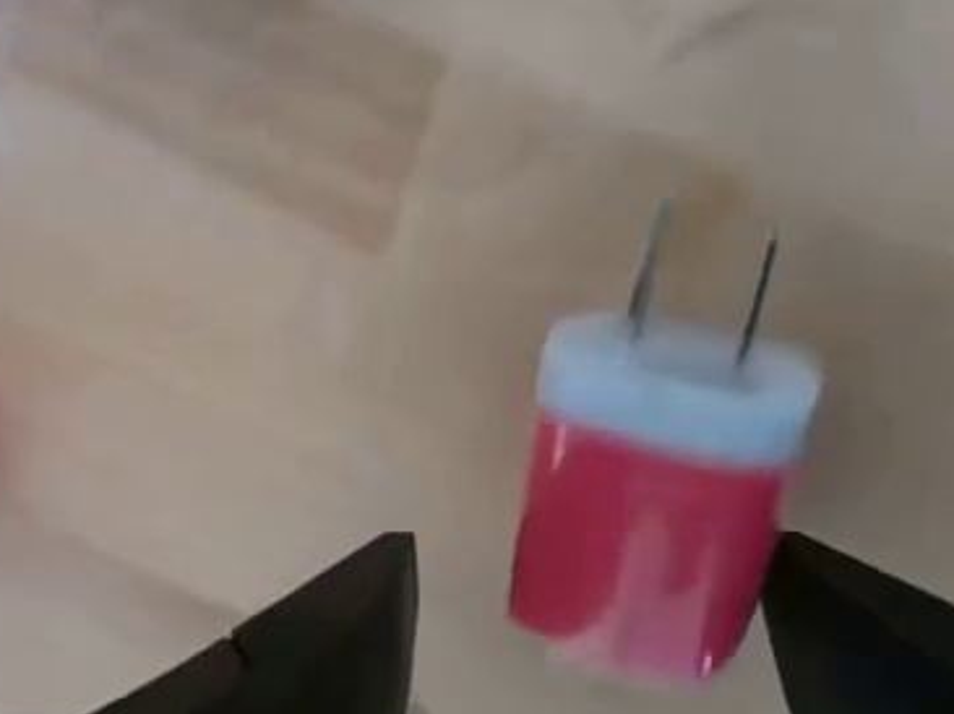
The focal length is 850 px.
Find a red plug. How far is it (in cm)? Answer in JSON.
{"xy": [663, 525], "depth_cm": 9.2}
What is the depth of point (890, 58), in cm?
10.1
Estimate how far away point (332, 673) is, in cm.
7.2
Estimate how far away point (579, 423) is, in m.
0.091
